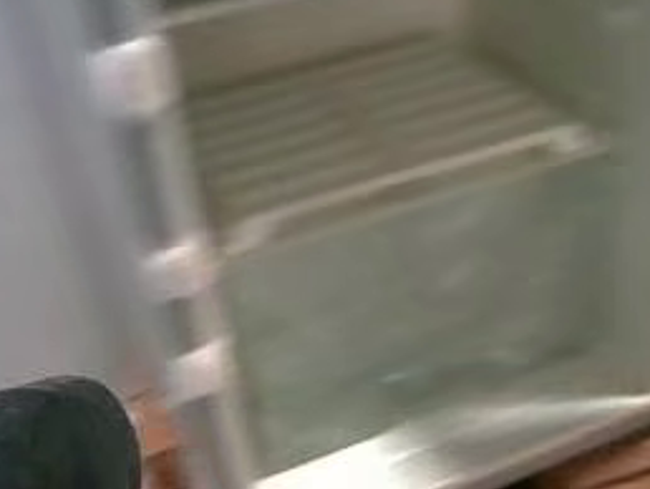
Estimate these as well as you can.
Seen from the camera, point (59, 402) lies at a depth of 9 cm.
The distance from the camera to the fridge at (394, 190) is 78 cm.
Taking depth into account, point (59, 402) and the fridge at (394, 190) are 70 cm apart.
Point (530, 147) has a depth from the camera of 81 cm.
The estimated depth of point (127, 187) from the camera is 59 cm.
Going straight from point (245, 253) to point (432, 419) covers 25 cm.
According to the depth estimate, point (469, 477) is 83 cm from the camera.
